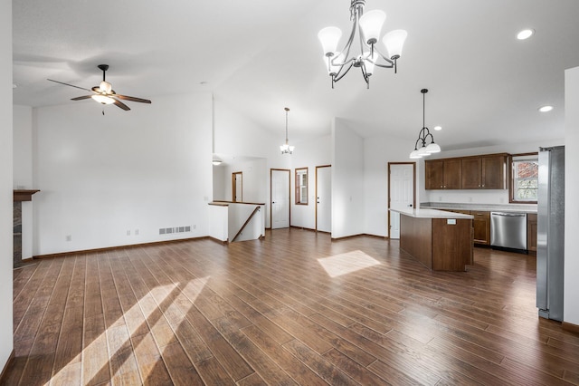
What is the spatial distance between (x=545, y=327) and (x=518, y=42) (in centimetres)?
331

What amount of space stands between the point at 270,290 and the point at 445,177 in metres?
5.50

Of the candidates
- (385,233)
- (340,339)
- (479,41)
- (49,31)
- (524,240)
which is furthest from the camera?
(385,233)

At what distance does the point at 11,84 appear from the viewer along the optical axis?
6.62 ft

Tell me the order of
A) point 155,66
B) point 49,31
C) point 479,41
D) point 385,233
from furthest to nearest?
point 385,233, point 155,66, point 479,41, point 49,31

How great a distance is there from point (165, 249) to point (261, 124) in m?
4.63

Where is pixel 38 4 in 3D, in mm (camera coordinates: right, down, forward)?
(-2311, -1736, 2430)

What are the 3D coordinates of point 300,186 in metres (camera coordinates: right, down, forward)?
(0.39, -0.24, 9.20)

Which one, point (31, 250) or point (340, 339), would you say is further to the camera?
point (31, 250)

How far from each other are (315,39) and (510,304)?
4.41 meters

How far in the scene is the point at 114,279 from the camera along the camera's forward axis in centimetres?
393

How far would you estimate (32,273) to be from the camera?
422cm

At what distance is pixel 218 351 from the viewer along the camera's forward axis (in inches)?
85.0

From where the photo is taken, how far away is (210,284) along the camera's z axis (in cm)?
368

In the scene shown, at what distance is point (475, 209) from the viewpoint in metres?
6.22

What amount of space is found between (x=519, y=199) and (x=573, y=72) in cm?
448

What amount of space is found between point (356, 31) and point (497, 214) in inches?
193

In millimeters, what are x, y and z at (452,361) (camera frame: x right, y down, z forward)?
(1241, 1282, 2006)

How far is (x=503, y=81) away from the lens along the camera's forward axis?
405cm

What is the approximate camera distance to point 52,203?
518 centimetres

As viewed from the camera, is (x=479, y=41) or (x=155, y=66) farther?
(x=155, y=66)

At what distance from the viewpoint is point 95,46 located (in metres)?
3.30

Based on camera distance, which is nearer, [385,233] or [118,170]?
[118,170]
